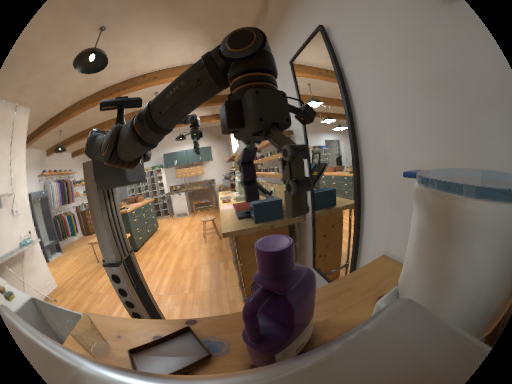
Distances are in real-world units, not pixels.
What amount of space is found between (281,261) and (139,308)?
0.932 metres

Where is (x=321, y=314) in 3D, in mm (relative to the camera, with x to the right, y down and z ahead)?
(175, 327, 352)

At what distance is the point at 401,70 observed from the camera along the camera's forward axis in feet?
1.018

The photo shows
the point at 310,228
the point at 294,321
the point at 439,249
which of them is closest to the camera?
the point at 439,249

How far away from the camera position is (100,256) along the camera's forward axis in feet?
7.881

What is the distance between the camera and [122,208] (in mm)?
2703

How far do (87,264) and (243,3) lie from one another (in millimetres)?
4762

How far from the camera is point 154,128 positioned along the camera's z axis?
0.227m

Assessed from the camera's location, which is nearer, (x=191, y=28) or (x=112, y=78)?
(x=191, y=28)

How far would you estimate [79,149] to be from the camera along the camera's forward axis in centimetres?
347.6

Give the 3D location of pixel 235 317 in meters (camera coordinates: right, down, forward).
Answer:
(-0.058, 0.353, 0.388)

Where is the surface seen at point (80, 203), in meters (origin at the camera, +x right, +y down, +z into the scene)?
(-6.358, 0.417, 3.838)

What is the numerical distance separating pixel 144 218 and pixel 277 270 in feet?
13.372

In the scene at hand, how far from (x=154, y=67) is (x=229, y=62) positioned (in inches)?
104.90

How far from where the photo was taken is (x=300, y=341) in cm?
23.6

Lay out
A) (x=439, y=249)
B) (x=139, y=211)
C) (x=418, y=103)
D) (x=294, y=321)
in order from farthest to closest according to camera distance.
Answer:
(x=139, y=211) > (x=418, y=103) > (x=294, y=321) > (x=439, y=249)

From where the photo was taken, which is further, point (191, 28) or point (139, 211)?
point (139, 211)

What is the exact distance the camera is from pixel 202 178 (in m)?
5.867

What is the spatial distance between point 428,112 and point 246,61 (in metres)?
0.540

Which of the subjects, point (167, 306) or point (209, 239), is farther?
point (209, 239)

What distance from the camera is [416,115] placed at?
1.069 feet

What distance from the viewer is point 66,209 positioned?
285.8 cm

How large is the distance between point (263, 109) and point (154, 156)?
6.482 meters
